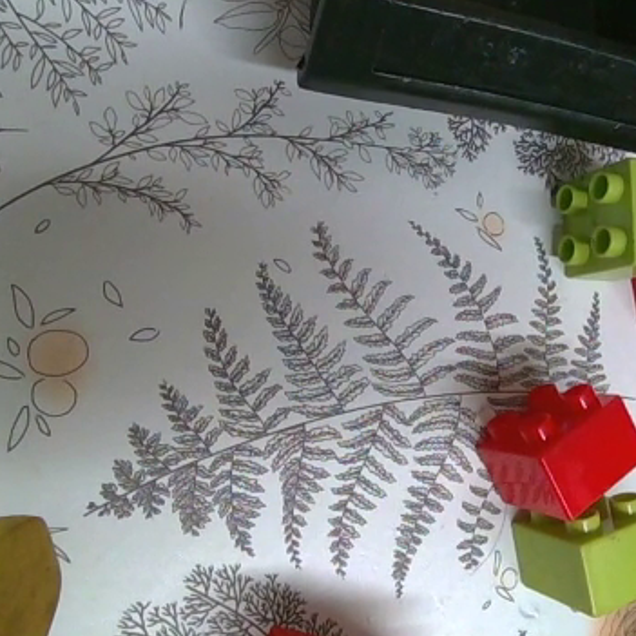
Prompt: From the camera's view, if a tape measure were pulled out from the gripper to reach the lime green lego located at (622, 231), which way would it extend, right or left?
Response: right

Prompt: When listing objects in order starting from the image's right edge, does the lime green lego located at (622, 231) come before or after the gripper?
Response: before

